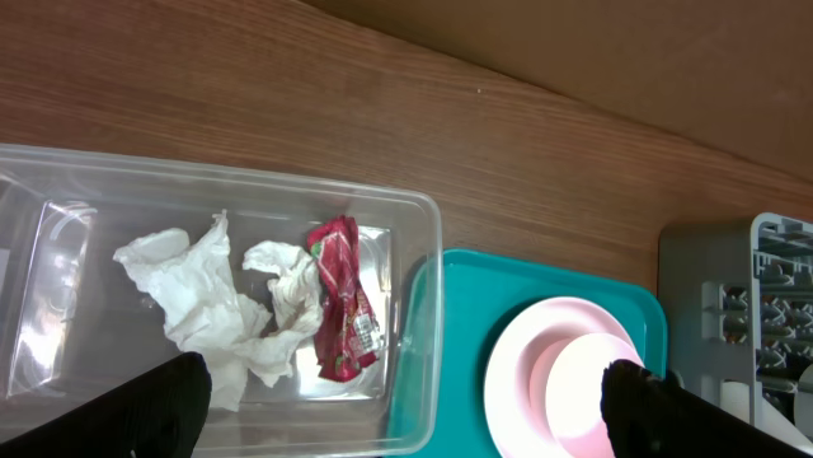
Query: Report fingertip-to-pale pink plate seen at (560, 318) range. Roughly is fine.
Result: 15 in
Query: How far laterally do the gripper fingers have to travel to be aligned with the red wrapper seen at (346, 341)? Roughly is fine.
Result: left: 2 in
Query: how far do I still have to push forward to be even with the red wrapper
Roughly is fine.
Result: 8 in
